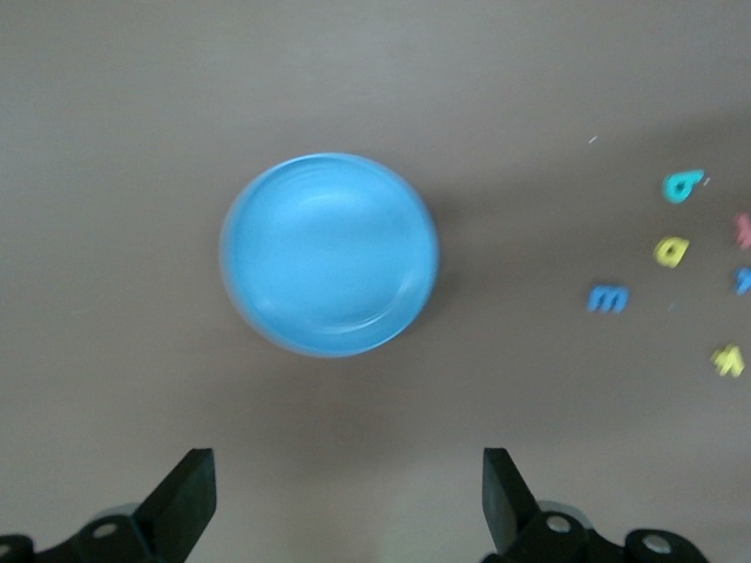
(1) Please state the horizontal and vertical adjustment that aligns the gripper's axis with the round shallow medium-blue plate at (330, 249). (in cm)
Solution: Left 3.8 centimetres and up 7.4 centimetres
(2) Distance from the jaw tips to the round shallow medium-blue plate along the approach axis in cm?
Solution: About 28.6 centimetres
